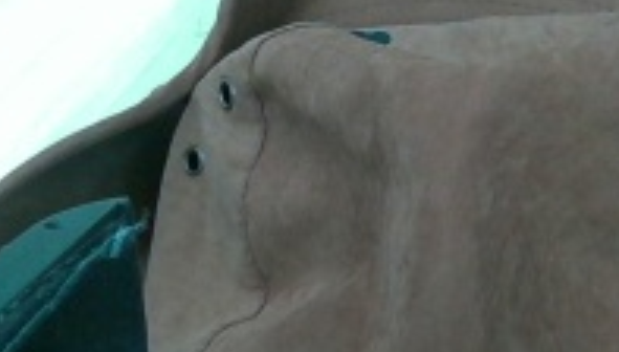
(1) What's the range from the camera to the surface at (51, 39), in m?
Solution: roughly 0.328 m
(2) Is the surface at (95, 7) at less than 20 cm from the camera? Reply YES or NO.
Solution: NO
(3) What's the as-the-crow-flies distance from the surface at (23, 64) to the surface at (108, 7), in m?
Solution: roughly 0.046 m
